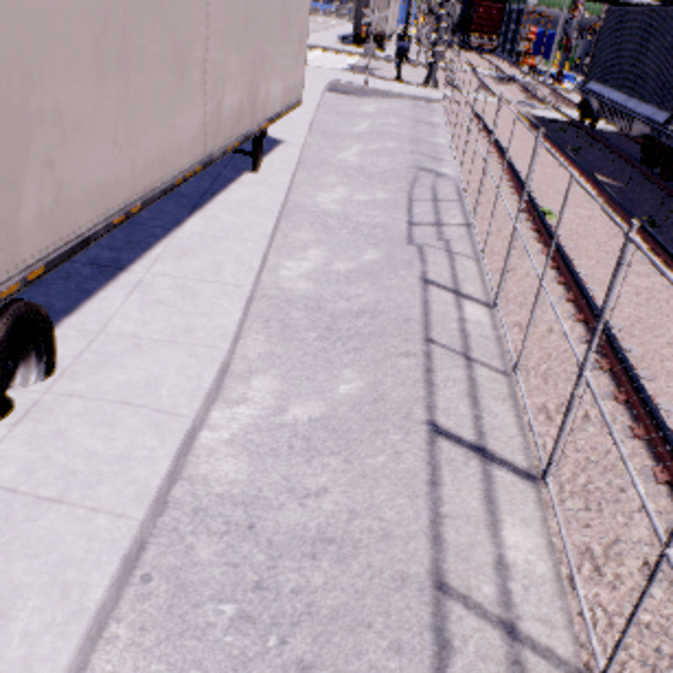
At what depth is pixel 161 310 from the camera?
7.71 metres

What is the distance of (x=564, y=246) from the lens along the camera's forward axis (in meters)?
12.3

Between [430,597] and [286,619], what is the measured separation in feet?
3.17

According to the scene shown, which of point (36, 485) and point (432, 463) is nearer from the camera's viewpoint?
point (36, 485)

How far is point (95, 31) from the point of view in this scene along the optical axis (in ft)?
20.7

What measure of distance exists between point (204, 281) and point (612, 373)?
4817 mm

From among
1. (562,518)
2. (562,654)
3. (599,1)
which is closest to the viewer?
(562,654)

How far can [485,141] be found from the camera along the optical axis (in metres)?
22.1

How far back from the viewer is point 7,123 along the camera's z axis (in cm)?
516

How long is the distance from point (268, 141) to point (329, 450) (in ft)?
40.4

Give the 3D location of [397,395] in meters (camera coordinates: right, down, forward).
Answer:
(0.63, 0.63, 7.04)

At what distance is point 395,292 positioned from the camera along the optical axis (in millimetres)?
9861

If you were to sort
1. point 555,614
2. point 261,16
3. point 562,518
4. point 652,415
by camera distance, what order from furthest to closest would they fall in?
point 261,16 > point 652,415 > point 562,518 > point 555,614

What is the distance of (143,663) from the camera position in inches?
159

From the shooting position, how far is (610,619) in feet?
14.0

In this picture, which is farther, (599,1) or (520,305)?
(599,1)

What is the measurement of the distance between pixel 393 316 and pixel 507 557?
4604 mm

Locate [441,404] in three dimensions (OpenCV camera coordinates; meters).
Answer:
(1.05, 0.70, 6.87)

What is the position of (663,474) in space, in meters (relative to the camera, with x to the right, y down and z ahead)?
(2.77, 1.18, 5.71)

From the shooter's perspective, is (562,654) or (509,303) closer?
(562,654)

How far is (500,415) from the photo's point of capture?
6814 millimetres

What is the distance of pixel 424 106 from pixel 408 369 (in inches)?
952

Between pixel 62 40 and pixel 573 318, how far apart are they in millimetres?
6321
